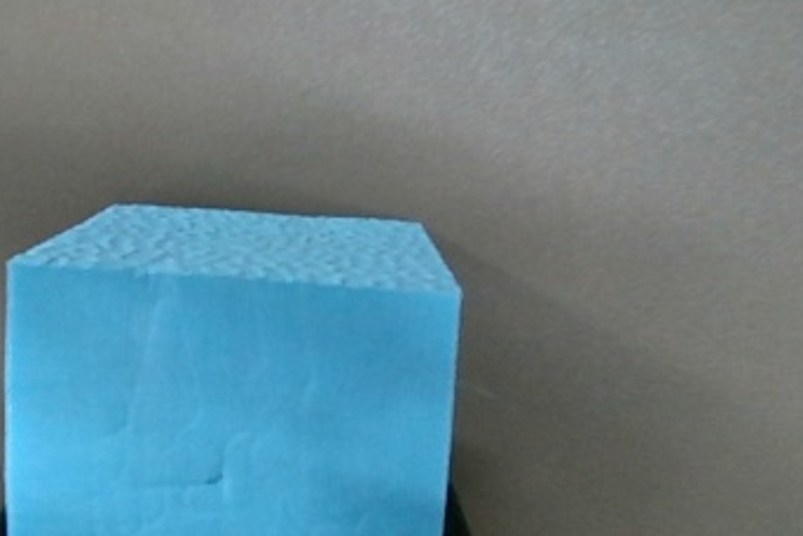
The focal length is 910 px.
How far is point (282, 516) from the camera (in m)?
0.124
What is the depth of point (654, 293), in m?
0.168
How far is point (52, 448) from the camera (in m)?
0.125
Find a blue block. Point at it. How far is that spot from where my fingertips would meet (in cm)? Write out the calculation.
Where the fingertips would meet: at (236, 524), depth ≈ 16.4 cm
Blue block: at (230, 380), depth ≈ 12.3 cm
Forward = object depth - fingertip depth = 12.3 - 16.4 = -4.1 cm
Right of the fingertips ≈ 0.2 cm
Down from the fingertips ≈ -3.5 cm
Straight-line distance = √(forward² + right² + down²) = √((-4.1)² + 0.2² + (-3.5)²) = 5.4 cm
